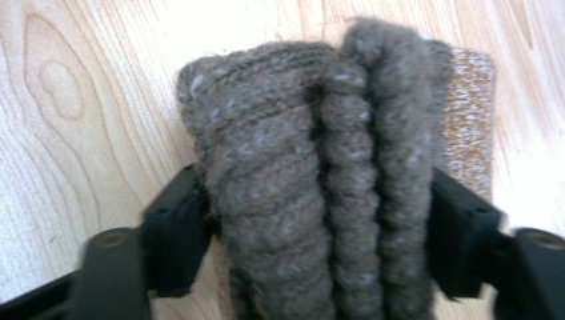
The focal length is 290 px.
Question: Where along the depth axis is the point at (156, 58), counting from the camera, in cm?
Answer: About 12.7 cm.

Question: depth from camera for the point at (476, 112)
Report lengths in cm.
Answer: Roughly 10.5 cm from the viewpoint.

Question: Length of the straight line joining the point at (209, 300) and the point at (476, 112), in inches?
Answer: About 5.2 in apart.

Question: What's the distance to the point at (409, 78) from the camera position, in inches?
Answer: The camera is 2.4 in from the point at (409, 78).

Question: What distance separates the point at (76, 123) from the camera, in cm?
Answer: Looks like 11.6 cm.

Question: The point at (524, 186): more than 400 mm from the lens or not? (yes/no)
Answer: no

